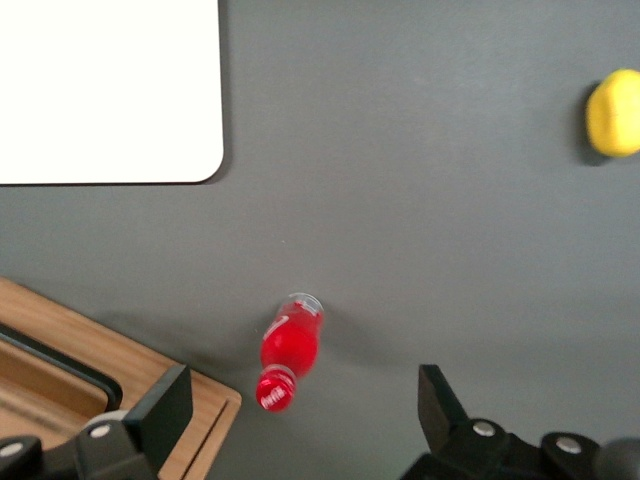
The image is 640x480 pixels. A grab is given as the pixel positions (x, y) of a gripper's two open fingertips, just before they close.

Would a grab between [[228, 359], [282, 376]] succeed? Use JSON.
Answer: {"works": false, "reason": "finger_hits_object"}

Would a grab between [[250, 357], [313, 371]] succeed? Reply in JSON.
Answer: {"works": true}

